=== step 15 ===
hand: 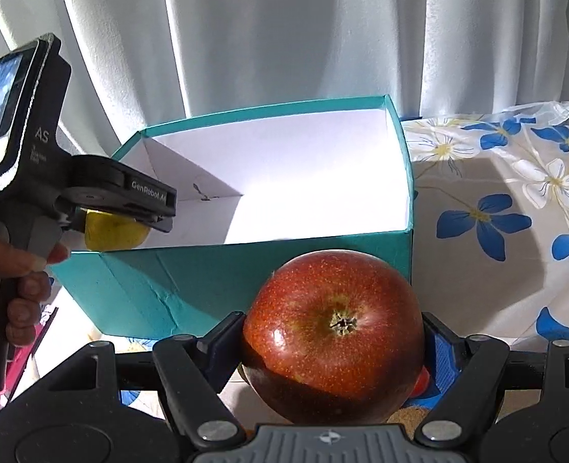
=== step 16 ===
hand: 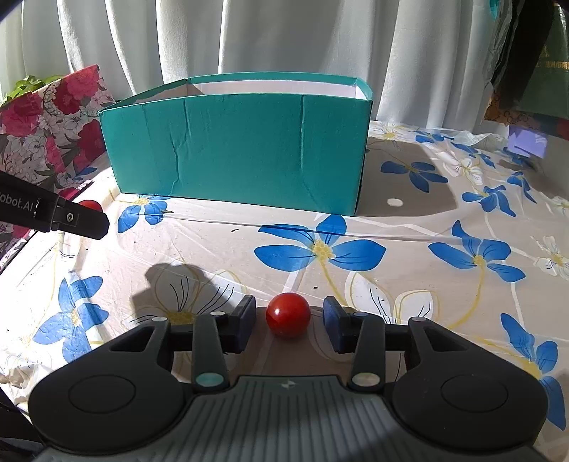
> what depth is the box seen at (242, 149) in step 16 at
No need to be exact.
220 mm
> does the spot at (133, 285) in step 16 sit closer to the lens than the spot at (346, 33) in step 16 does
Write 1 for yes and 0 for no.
1
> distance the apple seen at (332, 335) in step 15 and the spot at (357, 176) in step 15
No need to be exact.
328 mm
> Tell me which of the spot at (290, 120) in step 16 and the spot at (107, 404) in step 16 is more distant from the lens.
the spot at (290, 120) in step 16
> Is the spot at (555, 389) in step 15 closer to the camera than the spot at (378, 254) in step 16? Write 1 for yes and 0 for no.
1
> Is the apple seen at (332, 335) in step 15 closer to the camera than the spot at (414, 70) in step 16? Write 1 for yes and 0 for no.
1
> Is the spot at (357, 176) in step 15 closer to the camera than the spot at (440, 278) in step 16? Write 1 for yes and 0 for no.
0
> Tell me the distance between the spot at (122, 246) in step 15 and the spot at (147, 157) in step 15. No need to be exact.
212 mm
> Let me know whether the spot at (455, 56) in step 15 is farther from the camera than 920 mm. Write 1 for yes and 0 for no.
0
